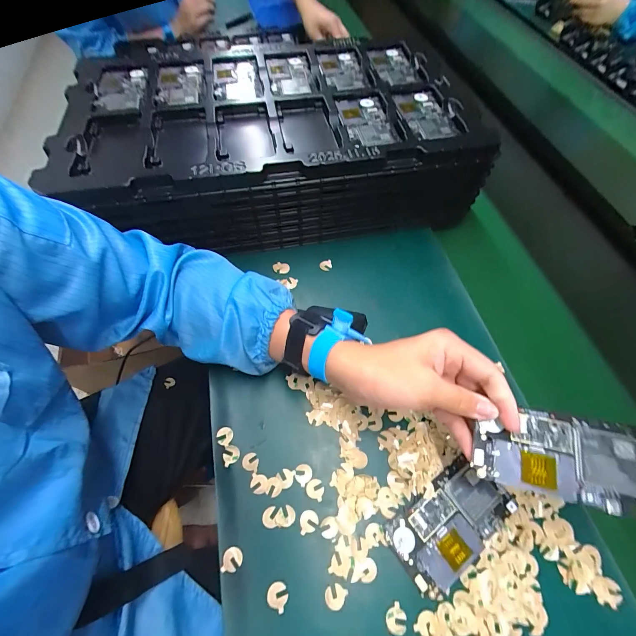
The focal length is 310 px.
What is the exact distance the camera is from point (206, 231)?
16.23 inches

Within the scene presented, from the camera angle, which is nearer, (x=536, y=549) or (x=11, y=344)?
(x=11, y=344)

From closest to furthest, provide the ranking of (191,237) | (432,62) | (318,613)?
(318,613)
(191,237)
(432,62)

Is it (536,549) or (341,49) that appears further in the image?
(341,49)

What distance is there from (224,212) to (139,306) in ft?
0.509

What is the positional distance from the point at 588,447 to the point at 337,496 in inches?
8.61

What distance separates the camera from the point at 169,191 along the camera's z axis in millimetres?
352

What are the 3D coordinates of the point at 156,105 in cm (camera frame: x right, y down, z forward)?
(-22.2, -29.3, 42.2)

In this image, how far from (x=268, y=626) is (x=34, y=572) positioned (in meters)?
0.183

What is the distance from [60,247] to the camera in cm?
25.4

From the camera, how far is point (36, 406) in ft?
0.831

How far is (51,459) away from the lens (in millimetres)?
253

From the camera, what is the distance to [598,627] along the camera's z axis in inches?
10.40

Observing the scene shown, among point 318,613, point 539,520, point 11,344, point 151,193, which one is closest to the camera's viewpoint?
point 11,344

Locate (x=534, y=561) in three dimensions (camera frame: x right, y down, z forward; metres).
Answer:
(0.201, 0.226, 0.285)

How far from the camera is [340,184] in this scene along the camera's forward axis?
395 mm

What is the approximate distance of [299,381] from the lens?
1.205 ft

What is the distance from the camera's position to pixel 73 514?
0.258m

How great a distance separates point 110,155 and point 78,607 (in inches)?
21.31

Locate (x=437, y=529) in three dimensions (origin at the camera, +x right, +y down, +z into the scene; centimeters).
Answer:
(11.4, 20.1, 29.2)

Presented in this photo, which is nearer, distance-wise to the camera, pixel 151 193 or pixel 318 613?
pixel 318 613

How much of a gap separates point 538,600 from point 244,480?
0.286 meters

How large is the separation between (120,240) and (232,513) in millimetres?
298
